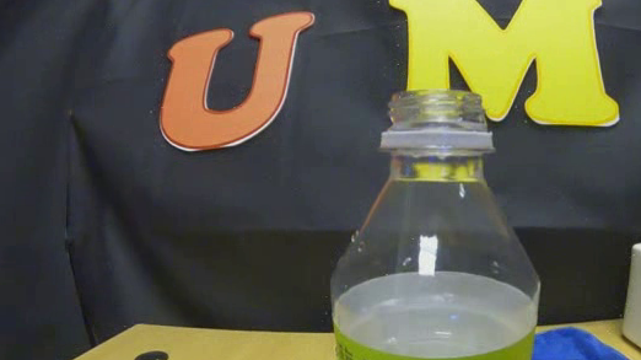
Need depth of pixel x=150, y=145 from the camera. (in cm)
70 cm.
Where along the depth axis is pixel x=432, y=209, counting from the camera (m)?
0.10 m.
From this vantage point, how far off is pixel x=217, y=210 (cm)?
64 cm.
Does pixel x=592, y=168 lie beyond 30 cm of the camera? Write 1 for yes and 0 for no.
1
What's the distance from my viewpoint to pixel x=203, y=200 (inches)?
26 in.
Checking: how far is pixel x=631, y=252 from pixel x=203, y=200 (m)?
0.67 m.
